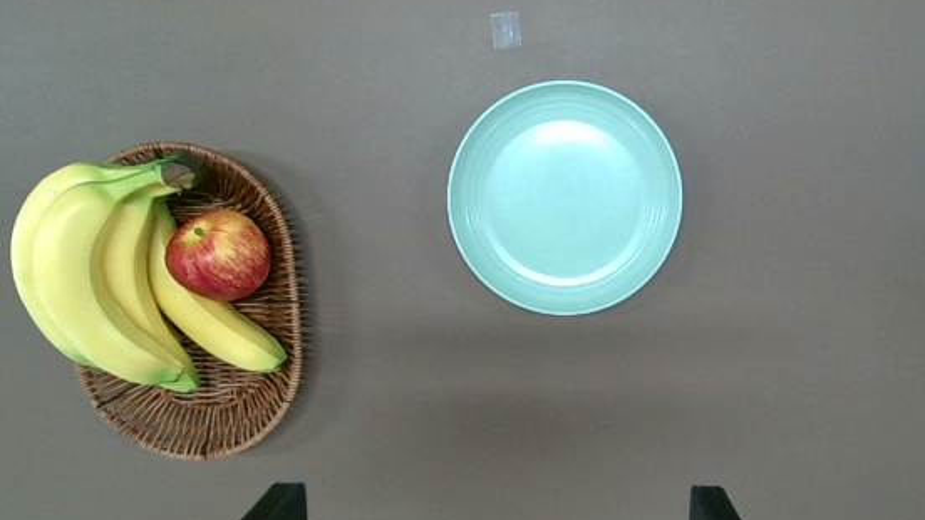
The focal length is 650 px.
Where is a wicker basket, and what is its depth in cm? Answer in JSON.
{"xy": [218, 421], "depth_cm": 58.8}
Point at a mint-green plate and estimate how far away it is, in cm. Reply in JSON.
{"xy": [563, 187], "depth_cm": 56.7}
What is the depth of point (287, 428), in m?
0.602
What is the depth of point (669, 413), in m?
0.590
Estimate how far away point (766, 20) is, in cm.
54.8
